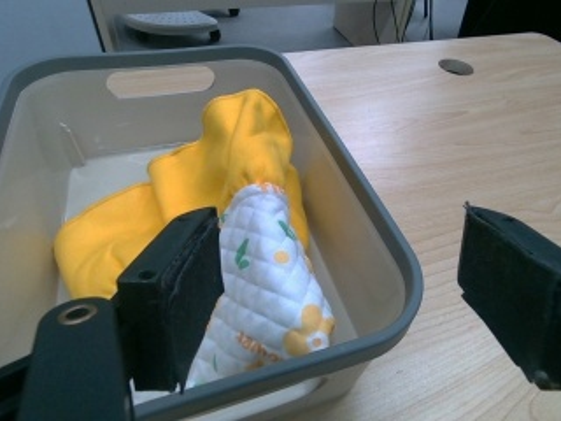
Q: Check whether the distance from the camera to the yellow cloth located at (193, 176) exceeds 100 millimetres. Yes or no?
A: Yes
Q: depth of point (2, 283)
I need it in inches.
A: Around 7.6 inches.
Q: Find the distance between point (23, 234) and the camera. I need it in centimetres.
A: About 22.5 centimetres from the camera.
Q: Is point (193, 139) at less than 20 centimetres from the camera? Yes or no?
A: No
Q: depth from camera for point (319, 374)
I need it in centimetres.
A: Looks like 14.3 centimetres.
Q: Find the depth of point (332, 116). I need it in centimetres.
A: About 41.0 centimetres.
